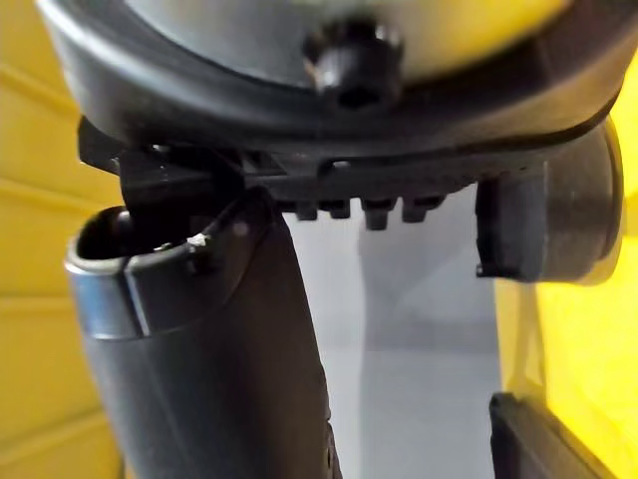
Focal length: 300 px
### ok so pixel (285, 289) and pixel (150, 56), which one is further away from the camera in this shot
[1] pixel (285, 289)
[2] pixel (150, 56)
1

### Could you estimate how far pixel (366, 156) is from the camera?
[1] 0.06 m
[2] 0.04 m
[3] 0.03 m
1

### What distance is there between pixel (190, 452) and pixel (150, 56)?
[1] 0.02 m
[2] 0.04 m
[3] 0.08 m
3

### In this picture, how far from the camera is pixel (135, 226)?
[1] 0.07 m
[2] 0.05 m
1

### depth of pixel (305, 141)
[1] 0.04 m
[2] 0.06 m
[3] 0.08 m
2

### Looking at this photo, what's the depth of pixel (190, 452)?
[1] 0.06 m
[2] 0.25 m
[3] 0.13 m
1

